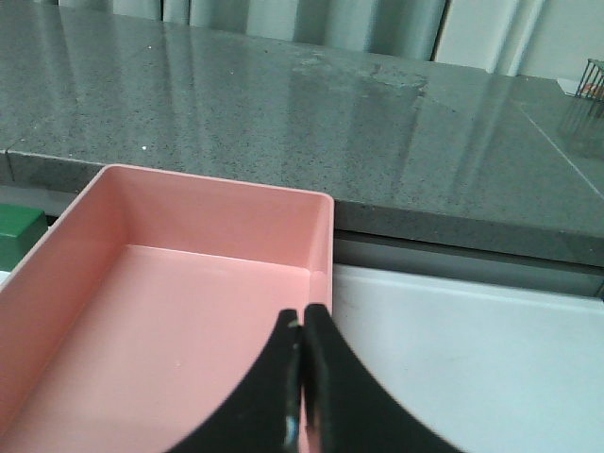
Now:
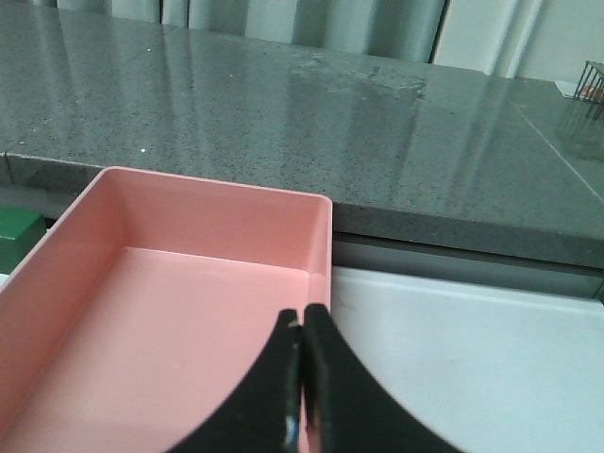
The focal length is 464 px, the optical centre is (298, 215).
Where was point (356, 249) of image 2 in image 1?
[358, 247]
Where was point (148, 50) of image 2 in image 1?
[149, 48]
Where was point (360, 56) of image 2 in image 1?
[362, 53]
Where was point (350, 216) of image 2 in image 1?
[352, 214]
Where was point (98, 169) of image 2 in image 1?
[99, 166]
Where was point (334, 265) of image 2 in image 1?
[336, 263]
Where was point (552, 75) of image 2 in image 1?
[554, 73]
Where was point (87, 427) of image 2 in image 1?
[88, 424]
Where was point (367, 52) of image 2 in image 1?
[368, 50]
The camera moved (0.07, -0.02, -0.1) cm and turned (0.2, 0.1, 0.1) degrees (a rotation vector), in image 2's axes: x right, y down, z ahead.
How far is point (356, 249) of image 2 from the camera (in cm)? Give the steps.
Match in image 1: (358, 247)
Lens distortion: small
With the camera's turn undone = (358, 247) rotated by (-0.2, -0.1, -0.1) degrees = (357, 249)
Parallax in x = 357 - 356 = 1 px, too small to triangulate
Depth ≈ 54.5 cm
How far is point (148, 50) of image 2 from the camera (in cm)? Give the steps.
Match in image 1: (149, 48)
Lens distortion: small
With the camera's turn undone = (149, 48) rotated by (-0.2, -0.1, -0.1) degrees = (148, 50)
Parallax in x = 148 - 148 = 0 px, too small to triangulate
Depth ≈ 84.6 cm
